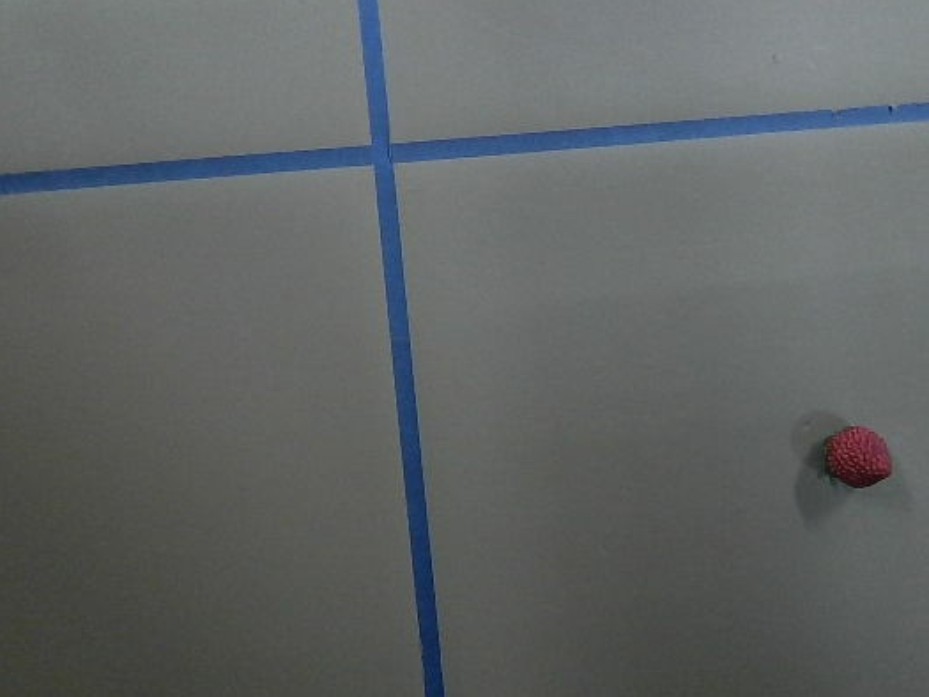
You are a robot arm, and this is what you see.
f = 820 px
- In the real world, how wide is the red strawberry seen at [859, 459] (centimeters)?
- about 3.0 cm
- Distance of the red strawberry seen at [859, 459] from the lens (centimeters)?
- about 40.7 cm
